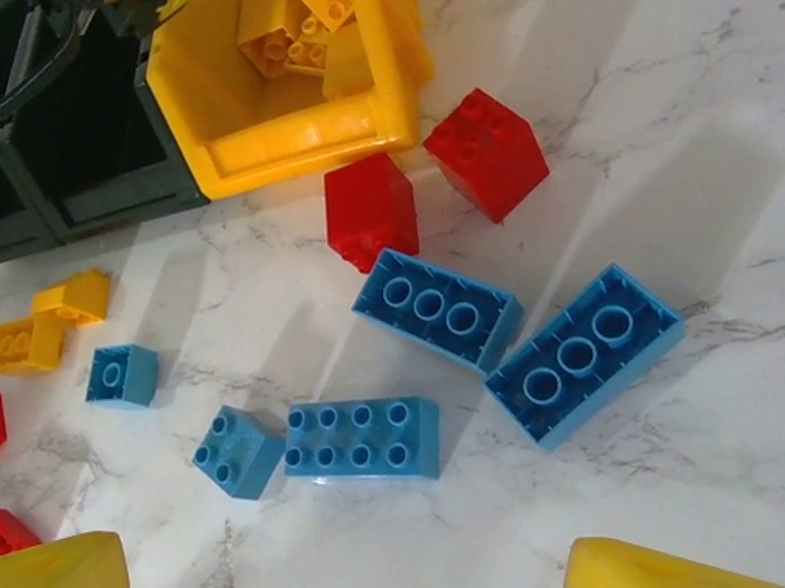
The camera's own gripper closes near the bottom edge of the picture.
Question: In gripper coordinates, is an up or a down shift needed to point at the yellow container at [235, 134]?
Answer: You'd move up.

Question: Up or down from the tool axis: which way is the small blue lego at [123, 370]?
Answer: Shift down.

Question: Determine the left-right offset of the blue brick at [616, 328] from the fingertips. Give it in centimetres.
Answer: Close to 9.5 centimetres to the right.

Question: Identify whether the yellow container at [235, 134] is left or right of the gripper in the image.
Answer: Left, no doubt.

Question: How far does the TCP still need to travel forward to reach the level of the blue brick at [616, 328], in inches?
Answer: That'd be 5.0 inches.

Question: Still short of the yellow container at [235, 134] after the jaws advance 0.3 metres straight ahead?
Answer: no

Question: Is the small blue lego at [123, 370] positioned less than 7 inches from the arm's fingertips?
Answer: no

